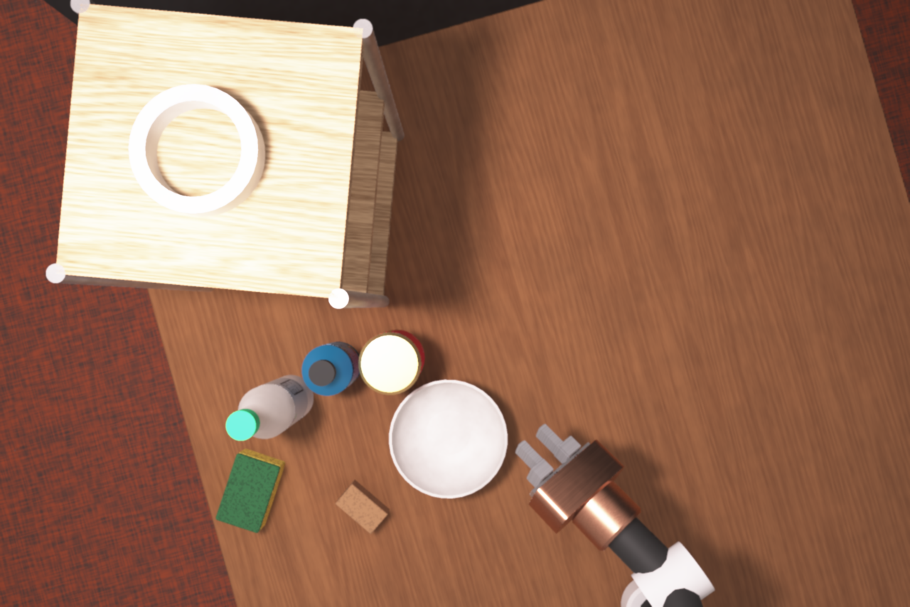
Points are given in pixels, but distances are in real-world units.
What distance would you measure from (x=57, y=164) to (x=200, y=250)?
1386mm

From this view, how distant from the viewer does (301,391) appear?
92.8 centimetres

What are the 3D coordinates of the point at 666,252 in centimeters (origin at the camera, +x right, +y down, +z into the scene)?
(27.9, -6.7, 98.8)

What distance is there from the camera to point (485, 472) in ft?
3.13

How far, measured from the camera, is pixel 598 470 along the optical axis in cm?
82.6

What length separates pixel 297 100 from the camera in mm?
608

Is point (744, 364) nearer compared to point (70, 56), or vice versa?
point (744, 364)

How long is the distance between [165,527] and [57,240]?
0.72 m

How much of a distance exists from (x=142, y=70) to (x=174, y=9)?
529mm

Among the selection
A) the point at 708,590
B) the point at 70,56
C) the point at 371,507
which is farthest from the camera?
the point at 70,56

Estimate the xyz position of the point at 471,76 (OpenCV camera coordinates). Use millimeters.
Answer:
(22, -300, 988)

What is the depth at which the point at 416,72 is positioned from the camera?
988 mm

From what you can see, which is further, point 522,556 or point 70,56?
point 70,56

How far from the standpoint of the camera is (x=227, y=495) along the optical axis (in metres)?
0.95

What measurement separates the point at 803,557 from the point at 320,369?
0.68 m

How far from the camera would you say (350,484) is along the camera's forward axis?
0.98 m

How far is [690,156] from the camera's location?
0.99m

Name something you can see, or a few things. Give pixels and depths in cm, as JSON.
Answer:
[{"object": "sponge", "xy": [250, 490], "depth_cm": 95.0}, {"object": "can", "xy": [391, 362], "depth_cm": 87.7}]
